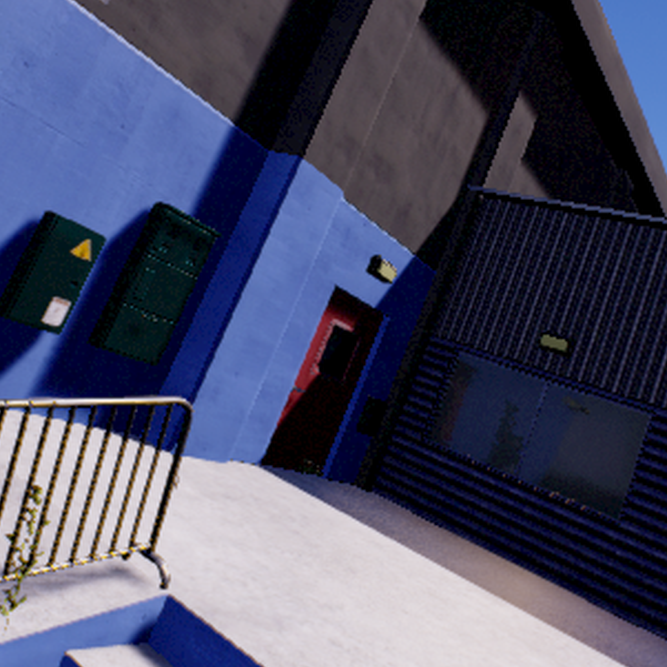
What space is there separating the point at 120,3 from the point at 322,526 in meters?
5.32

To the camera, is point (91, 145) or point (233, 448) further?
point (233, 448)

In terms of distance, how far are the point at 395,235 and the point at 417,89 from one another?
211cm

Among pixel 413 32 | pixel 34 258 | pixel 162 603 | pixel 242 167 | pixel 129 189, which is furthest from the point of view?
pixel 413 32

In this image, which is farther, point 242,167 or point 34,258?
point 242,167

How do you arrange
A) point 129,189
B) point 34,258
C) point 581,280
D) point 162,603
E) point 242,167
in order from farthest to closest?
point 581,280
point 242,167
point 129,189
point 34,258
point 162,603

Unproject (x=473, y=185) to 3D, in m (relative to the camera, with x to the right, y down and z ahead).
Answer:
(2.33, -2.49, 11.35)

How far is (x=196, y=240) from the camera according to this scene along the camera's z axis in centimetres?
766

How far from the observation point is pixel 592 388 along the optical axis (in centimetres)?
964

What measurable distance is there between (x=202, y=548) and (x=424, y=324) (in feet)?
22.2

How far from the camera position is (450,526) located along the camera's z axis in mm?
10303

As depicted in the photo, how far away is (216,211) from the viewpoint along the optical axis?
7.99m

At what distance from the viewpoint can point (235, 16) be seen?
7.40m

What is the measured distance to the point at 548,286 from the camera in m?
10.4

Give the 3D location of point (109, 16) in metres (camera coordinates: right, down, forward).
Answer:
(-2.04, -2.94, 6.40)

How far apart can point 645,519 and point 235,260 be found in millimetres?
5952

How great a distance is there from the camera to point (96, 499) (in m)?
5.17

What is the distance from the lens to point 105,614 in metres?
3.74

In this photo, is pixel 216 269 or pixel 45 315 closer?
pixel 45 315

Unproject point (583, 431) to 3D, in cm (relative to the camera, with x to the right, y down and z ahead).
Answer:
(346, 129, 970)

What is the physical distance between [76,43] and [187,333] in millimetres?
3278

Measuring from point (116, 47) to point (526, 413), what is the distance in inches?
282

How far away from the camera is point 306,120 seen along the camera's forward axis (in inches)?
320
